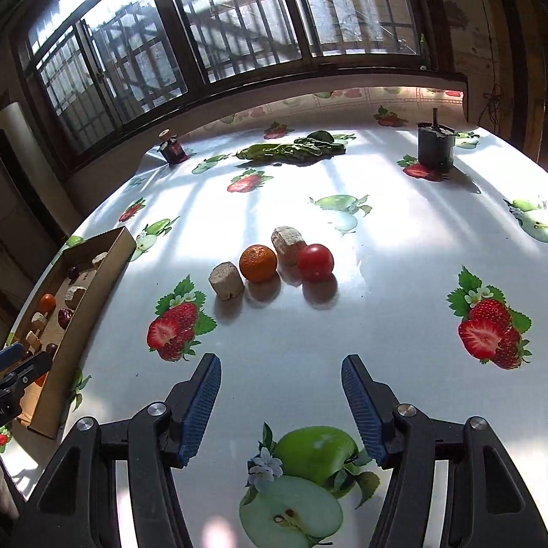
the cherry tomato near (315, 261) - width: 2.9cm
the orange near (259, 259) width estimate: 3.2cm
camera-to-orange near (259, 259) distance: 21.4cm
